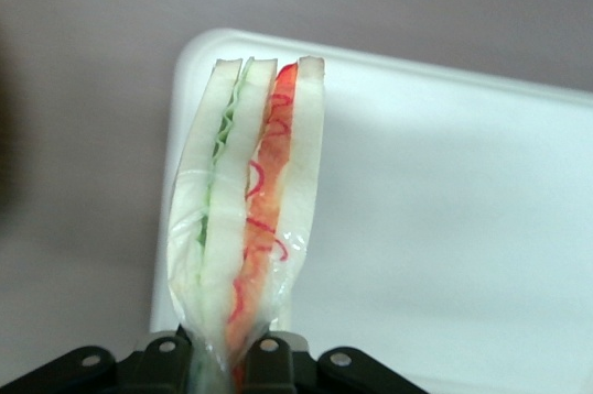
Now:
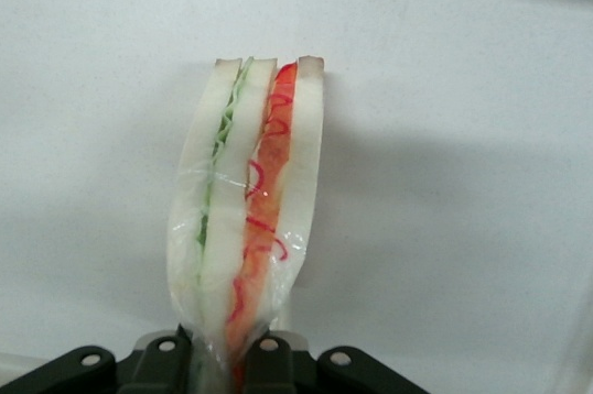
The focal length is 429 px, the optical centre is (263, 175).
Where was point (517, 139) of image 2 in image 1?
[586, 198]
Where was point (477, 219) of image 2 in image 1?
[554, 251]
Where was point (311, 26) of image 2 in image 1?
[456, 123]
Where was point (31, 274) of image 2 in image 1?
hidden
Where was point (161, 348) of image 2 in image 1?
on the gripper
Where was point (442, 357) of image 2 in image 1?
[520, 344]
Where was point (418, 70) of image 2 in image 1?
[524, 153]
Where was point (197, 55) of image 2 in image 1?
[375, 139]
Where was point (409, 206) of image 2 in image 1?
[508, 241]
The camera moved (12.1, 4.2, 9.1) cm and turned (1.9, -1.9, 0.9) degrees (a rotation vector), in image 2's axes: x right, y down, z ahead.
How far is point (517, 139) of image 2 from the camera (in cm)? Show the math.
Same point in image 1: (586, 198)
Lens distortion: small
Without the rotation = (586, 198) rotated by (-1.9, 1.9, -0.9) degrees = (610, 208)
Disparity in x = 610 - 517 = 93 px
Pixels from centre = 610 - 263 = 347 px
Depth = (focal length · move right - pixels from centre · move ahead) / disparity = (429 · 12.1 - 347 · 9.1) / 93 = (5190.9 - 3157.7) / 93 = 2033.2 / 93 = 21.9 cm
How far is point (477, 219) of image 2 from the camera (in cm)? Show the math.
Same point in image 1: (554, 251)
Lens distortion: small
Without the rotation = (554, 251) rotated by (-1.9, 1.9, -0.9) degrees = (579, 263)
Disparity in x = 579 - 477 = 102 px
Pixels from centre = 579 - 263 = 316 px
Depth = (focal length · move right - pixels from centre · move ahead) / disparity = (429 · 12.1 - 316 · 9.1) / 102 = (5190.9 - 2875.6) / 102 = 2315.3 / 102 = 22.7 cm
